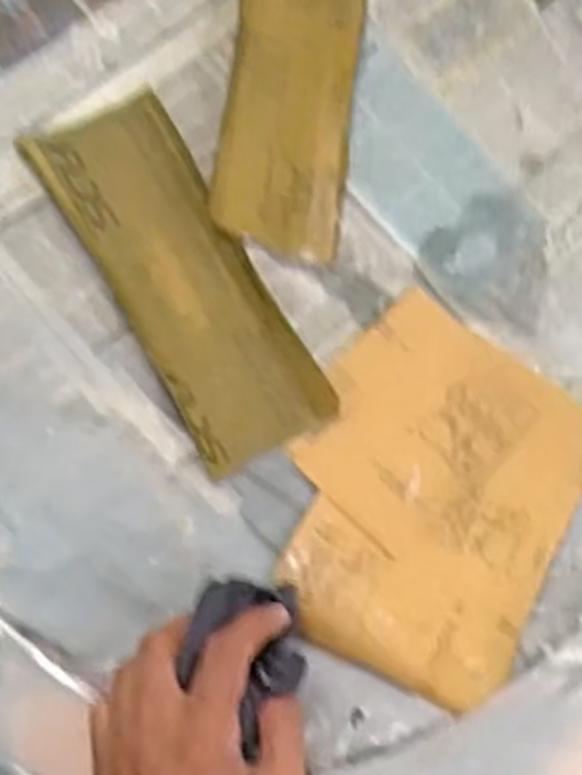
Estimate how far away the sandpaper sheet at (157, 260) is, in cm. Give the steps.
Endpoints: (85, 119), (280, 445)
Actual size ≈ 22.6 cm
Apparent size = √((280 - 85)² + (445 - 119)²) = 380 px
Focal length ≈ 1040 px
Depth = focal length × actual size / apparent size = 1040 × 22.6 / 380 = 61.9 cm
